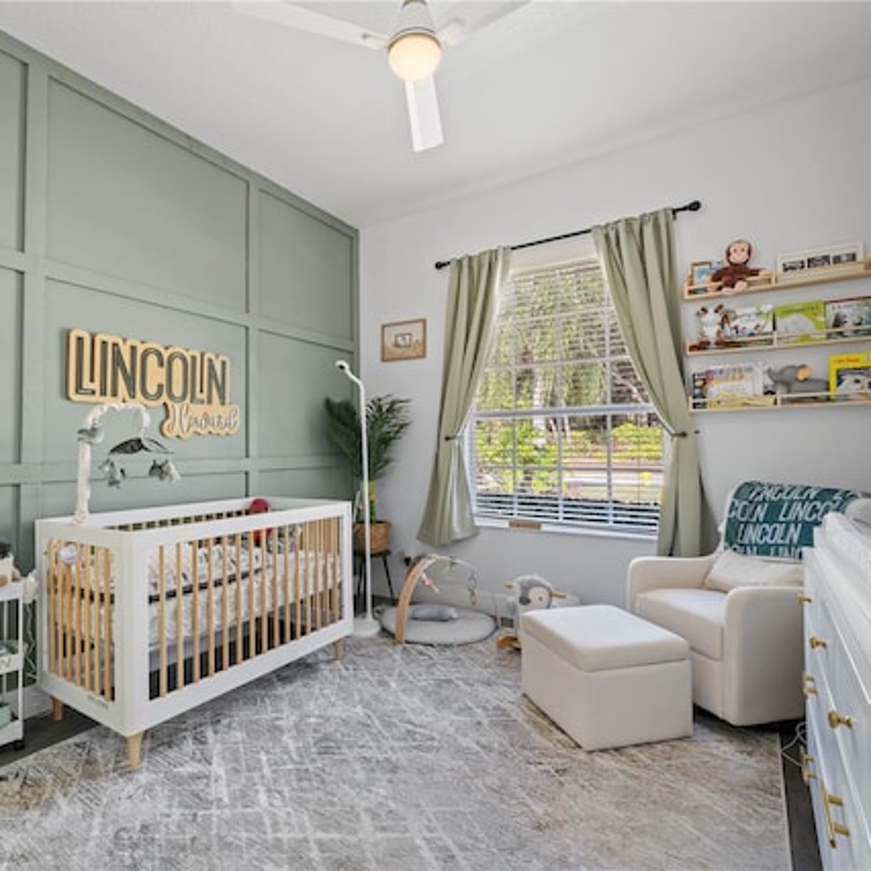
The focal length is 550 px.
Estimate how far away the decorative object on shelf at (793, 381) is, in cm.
270.1
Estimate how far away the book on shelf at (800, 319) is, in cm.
268.8
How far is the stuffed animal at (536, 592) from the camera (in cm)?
294.3
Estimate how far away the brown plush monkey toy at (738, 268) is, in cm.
283.1
